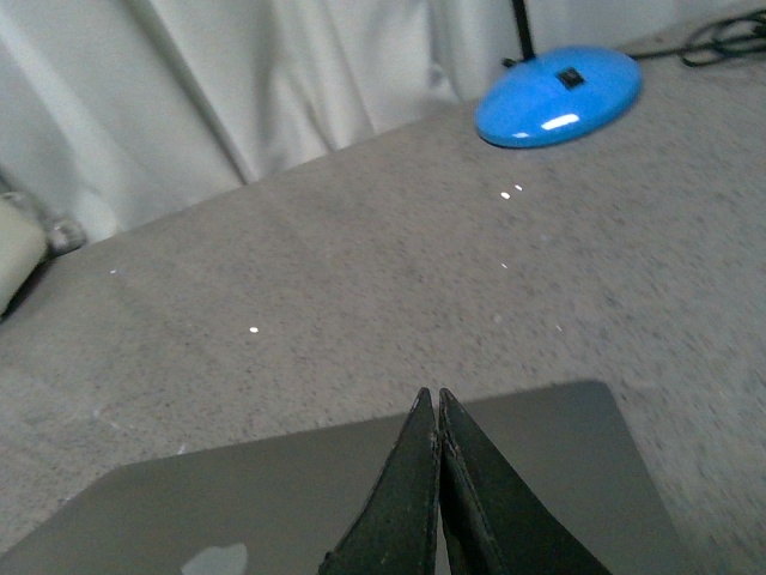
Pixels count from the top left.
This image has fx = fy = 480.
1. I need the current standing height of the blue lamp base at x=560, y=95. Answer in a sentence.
In this pose, the height of the blue lamp base at x=560, y=95 is 3.3 cm.
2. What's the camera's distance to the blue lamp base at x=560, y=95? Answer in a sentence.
The depth of the blue lamp base at x=560, y=95 is 36.8 cm.
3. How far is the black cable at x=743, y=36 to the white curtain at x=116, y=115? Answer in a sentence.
The direct distance between the black cable at x=743, y=36 and the white curtain at x=116, y=115 works out to 57.4 cm.
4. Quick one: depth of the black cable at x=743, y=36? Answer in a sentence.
Along the camera's viewing axis, the black cable at x=743, y=36 is 35.8 cm out.
